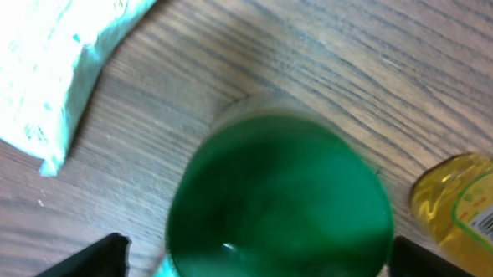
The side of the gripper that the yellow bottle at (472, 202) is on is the right.
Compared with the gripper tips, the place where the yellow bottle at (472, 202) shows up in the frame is higher.
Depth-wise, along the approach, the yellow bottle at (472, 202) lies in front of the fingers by 39 millimetres.
